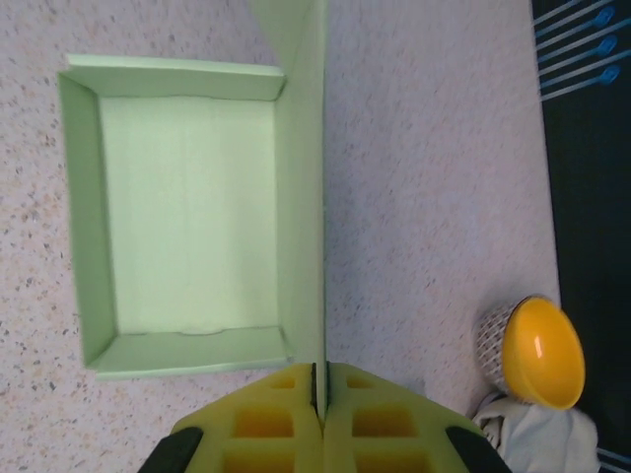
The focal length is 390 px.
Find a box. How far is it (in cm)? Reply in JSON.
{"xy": [193, 157], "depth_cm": 21.8}
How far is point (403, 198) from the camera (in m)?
0.405
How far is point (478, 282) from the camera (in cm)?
46.1
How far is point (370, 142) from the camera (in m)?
0.386
